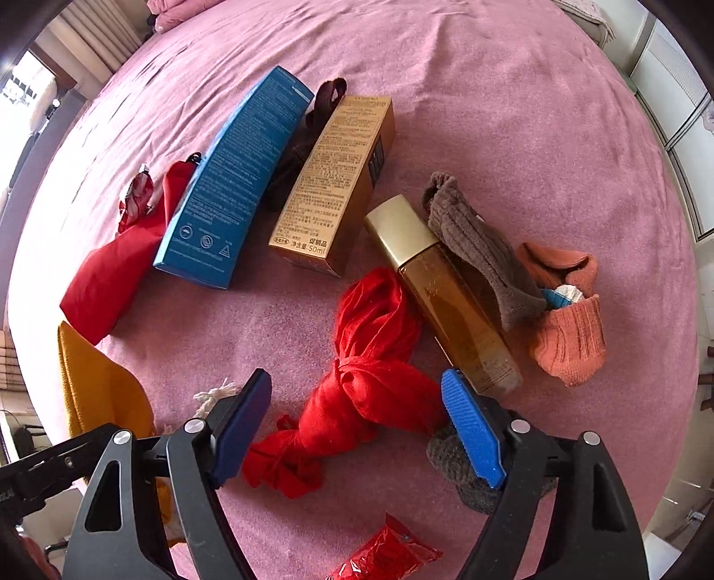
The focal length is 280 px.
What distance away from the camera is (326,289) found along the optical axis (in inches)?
6.51

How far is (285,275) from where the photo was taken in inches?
6.75

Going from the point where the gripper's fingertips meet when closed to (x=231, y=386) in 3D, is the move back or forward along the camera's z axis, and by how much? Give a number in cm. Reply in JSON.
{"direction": "forward", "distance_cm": 3.1}

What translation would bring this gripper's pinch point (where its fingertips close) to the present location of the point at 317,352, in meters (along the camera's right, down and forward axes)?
(-0.023, -0.006, 0.029)

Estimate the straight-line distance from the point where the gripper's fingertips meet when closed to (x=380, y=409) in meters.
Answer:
0.022

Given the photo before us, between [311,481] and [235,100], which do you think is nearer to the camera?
[311,481]

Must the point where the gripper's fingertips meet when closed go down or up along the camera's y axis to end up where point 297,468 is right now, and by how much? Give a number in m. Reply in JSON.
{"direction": "down", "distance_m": 0.059}

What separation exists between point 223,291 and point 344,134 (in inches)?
5.22

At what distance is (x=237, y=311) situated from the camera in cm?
17.2

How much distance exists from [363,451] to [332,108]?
0.223 meters

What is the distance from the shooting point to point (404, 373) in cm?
12.4

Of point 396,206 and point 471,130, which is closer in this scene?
point 396,206

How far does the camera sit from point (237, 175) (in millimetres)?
148

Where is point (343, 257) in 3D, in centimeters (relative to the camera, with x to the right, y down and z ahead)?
(-0.7, -2.4, 15.6)

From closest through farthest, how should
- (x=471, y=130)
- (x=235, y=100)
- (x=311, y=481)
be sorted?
1. (x=311, y=481)
2. (x=471, y=130)
3. (x=235, y=100)

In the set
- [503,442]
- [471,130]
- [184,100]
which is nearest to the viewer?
[503,442]

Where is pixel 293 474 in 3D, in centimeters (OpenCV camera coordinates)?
(-3.6, 10.0, 13.2)

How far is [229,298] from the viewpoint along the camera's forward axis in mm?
175

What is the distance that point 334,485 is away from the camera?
0.139m

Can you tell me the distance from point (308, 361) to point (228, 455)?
0.299ft

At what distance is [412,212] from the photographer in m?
0.140

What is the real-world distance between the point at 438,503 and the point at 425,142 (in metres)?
0.245

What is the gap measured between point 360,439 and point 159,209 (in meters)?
0.258

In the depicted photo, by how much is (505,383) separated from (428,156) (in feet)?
0.511

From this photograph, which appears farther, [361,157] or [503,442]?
[361,157]

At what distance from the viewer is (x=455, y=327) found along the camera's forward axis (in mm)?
127

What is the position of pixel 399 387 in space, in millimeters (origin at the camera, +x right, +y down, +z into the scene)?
(20, 40, 118)
